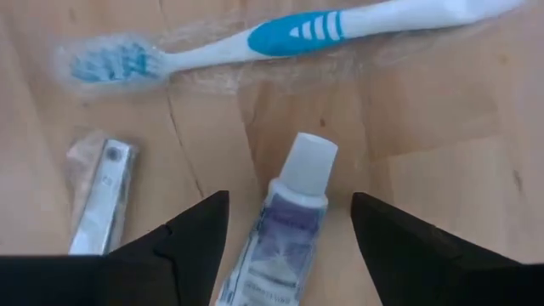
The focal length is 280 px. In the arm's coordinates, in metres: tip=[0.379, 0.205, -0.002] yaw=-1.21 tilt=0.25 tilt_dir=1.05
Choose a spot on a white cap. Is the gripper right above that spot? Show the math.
White cap: pixel (299, 178)
Spot straight below the gripper: (296, 201)
Error right in the picture: about 0.001 m
Error up in the picture: about 0.011 m
Picture right, in the arm's axes = (cos(yaw), sin(yaw)) = (cos(-1.21), sin(-1.21)) = (0.353, -0.936)
Picture up, in the arm's axes = (-sin(yaw), cos(yaw)) = (0.936, 0.353)
Move = error right * picture right + error up * picture up = 0.001 * (0.353, -0.936) + 0.011 * (0.936, 0.353) = (0.011, 0.003) m
Target = tip + move = (0.379, 0.205) + (0.011, 0.003) = (0.390, 0.208) m
Distance to move = sqrt(0.011^2 + 0.003^2) = 0.011 m
Lined up (within 0.02 m)? 0.011 < 0.02, so yes
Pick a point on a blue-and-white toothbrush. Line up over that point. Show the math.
Blue-and-white toothbrush: pixel (280, 34)
Spot straight below the gripper: (296, 201)
Error right in the picture: about -0.007 m
Error up in the picture: about 0.061 m
Picture right, in the arm's axes = (cos(yaw), sin(yaw)) = (cos(-1.21), sin(-1.21)) = (0.353, -0.936)
Picture up, in the arm's axes = (-sin(yaw), cos(yaw)) = (0.936, 0.353)
Move = error right * picture right + error up * picture up = -0.007 * (0.353, -0.936) + 0.061 * (0.936, 0.353) = (0.055, 0.028) m
Target = tip + move = (0.379, 0.205) + (0.055, 0.028) = (0.434, 0.233) m
Distance to move = sqrt(0.055^2 + 0.028^2) = 0.062 m
Already lined up (within 0.02 m)? 0.062 >= 0.02, so no
